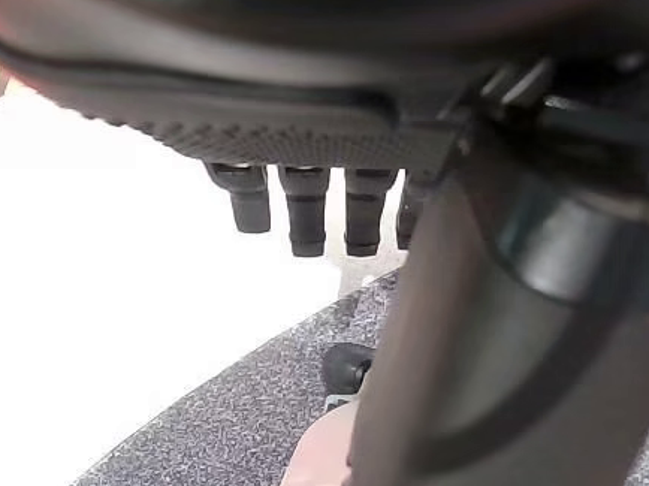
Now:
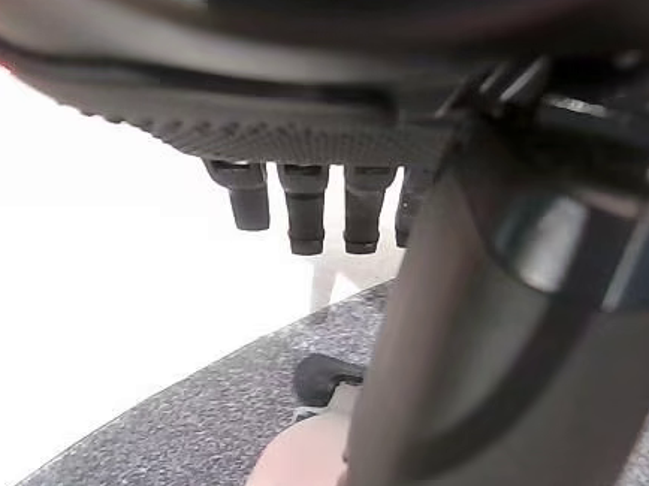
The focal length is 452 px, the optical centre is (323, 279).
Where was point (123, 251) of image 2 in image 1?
[147, 257]
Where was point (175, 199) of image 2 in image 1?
[192, 201]
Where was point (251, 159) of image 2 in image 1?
on the gripper
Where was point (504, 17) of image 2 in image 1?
on the gripper
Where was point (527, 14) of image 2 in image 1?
on the gripper
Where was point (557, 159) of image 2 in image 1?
on the gripper
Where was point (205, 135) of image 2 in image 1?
on the gripper
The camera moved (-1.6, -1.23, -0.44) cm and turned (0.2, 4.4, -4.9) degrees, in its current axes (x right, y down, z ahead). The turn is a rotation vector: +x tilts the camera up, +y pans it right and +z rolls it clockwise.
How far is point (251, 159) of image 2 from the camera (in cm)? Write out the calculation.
Same point in image 1: it moves with the camera, so can't triangulate
Depth by eye ≈ 9.8 cm
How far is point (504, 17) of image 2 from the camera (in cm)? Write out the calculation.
Same point in image 1: it moves with the camera, so can't triangulate
Depth by eye ≈ 5.0 cm
